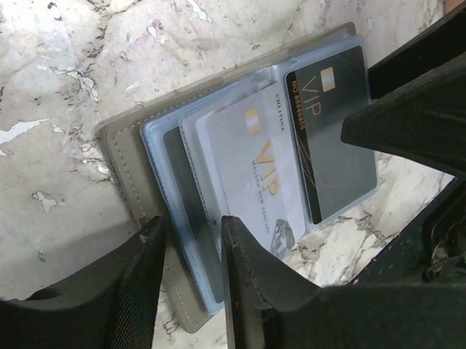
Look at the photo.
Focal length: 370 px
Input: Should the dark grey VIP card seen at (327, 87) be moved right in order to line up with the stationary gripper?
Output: no
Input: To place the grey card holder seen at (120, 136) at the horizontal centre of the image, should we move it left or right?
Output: right
